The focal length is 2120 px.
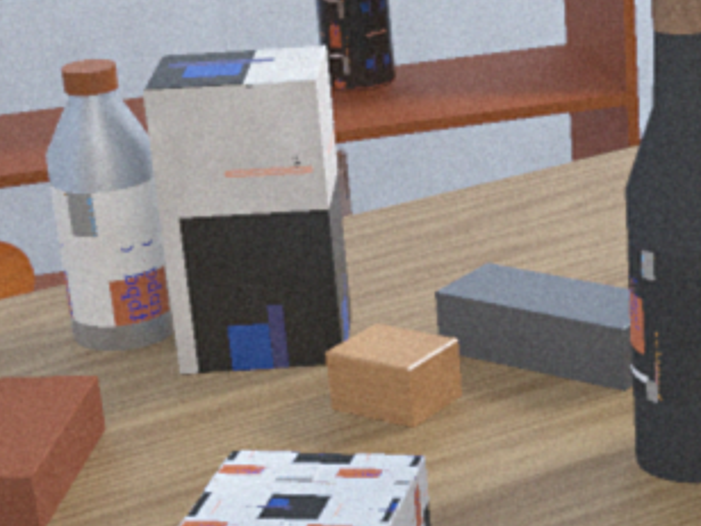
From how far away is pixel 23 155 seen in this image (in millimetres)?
2024

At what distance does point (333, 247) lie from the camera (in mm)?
1148

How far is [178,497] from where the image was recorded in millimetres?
1032

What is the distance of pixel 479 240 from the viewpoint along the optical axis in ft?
4.396

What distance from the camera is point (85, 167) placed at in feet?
3.873

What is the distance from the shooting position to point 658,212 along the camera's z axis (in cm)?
95.3

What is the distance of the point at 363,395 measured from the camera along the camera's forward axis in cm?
109.4

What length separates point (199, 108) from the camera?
1.122m
